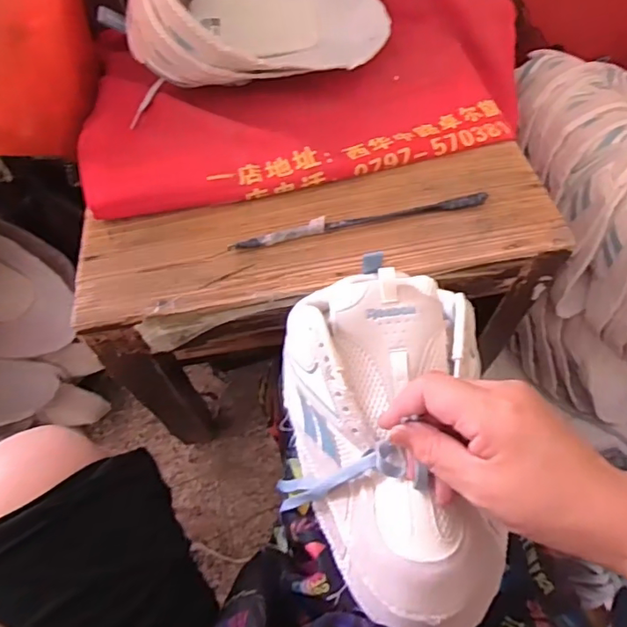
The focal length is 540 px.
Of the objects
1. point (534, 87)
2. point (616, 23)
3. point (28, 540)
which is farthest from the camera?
point (616, 23)

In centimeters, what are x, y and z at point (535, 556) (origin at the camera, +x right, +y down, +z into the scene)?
(15.7, 16.6, 40.1)

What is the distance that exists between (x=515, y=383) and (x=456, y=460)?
0.176ft

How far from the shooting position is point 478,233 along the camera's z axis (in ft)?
1.533

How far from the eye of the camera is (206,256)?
457mm

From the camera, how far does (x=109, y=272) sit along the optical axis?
1.455ft

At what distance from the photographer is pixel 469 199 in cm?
46.9

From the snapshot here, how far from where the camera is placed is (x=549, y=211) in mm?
475

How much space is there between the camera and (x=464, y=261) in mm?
463

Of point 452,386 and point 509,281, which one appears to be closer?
point 452,386

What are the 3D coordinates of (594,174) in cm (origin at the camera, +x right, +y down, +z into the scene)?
(34.1, -17.2, 62.4)

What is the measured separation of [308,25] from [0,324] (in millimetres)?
509

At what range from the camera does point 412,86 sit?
0.539 m

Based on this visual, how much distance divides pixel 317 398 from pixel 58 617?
0.200 meters

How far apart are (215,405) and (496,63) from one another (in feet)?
2.038

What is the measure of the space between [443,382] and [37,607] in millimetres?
271

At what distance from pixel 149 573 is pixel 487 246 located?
0.358 metres

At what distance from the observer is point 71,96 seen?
54.4 centimetres

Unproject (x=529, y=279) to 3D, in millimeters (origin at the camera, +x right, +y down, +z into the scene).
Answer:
(205, -36, 502)

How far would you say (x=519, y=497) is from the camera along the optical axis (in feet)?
0.924

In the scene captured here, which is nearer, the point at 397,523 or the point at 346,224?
the point at 397,523

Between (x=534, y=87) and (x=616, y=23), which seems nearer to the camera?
(x=534, y=87)

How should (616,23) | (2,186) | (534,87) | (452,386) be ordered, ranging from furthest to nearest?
(2,186) → (616,23) → (534,87) → (452,386)
